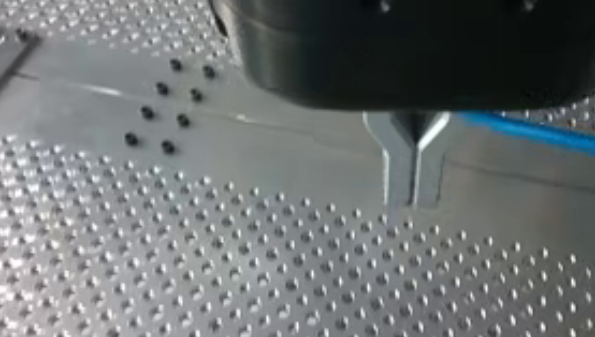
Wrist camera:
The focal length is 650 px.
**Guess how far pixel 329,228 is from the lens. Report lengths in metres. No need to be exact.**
That's 0.48 metres.

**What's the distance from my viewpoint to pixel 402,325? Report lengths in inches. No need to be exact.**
Close to 17 inches.

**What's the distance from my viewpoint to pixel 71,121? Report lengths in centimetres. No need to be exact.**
Maybe 55 centimetres.

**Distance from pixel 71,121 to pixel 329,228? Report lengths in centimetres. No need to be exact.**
They're about 23 centimetres apart.

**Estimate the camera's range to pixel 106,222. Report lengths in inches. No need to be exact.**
Close to 19 inches.

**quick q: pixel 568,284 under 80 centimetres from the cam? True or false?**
True

